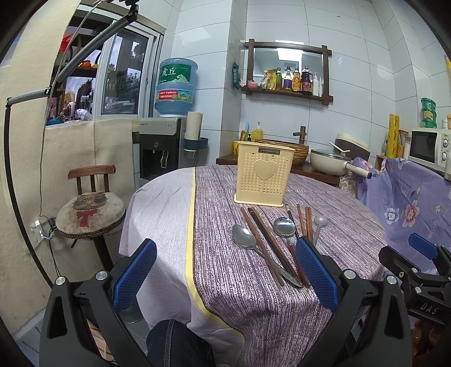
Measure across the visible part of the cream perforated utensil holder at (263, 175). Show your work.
Physical size ~ 12.8 cm
Edge pixels: (237, 172), (288, 176)
Size in the image = sqrt((288 - 237)**2 + (176 - 172)**2) = 51 px
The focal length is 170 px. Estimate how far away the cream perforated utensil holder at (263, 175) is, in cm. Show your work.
Distance = focal length * physical size / size in the image = 170 * 12.8 / 51 = 42.7 cm
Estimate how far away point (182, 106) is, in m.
0.96
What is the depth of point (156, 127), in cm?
92.2
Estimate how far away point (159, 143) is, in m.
0.96
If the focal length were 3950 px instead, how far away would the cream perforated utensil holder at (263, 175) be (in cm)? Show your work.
Distance = focal length * physical size / size in the image = 3950 * 12.8 / 51 = 991.4 cm
